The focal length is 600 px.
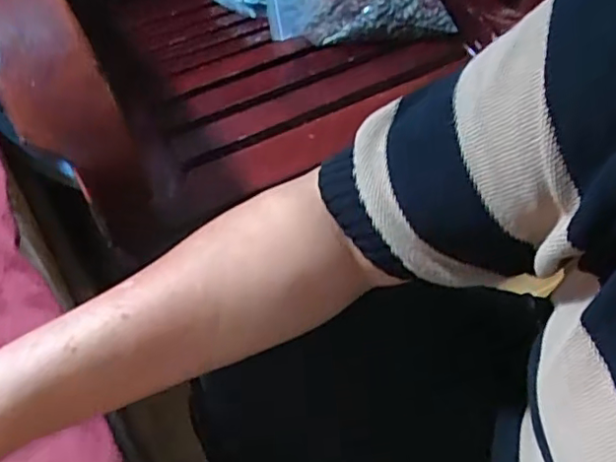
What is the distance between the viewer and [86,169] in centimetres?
47.2

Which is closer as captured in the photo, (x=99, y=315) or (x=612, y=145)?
(x=612, y=145)

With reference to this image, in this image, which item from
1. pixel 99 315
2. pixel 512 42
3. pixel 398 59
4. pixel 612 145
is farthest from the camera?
pixel 398 59

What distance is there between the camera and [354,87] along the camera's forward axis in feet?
2.303

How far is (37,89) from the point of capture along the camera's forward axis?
1.428ft

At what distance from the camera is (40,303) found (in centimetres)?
43.8

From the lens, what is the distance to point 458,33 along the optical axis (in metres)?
0.730

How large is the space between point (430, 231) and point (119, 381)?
182 mm

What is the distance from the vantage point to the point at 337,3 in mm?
722

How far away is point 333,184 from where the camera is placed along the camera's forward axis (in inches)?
13.70

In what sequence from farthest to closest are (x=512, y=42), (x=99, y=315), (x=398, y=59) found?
(x=398, y=59)
(x=99, y=315)
(x=512, y=42)

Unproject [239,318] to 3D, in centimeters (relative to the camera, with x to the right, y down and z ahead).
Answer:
(-3.8, 4.8, 33.5)

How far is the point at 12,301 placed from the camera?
1.470ft

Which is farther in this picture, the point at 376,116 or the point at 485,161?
the point at 376,116

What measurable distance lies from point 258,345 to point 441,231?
4.87 inches

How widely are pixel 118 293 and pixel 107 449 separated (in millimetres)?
125

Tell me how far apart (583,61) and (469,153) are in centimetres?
6.6

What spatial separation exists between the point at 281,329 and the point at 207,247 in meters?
0.064

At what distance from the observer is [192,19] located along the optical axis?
81.4cm

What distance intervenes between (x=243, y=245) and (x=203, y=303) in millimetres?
39

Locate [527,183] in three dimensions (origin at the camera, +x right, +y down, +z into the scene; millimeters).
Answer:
(100, -22, 271)

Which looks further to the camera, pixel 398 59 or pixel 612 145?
pixel 398 59

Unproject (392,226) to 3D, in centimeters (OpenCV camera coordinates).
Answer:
(4.5, -0.3, 32.0)
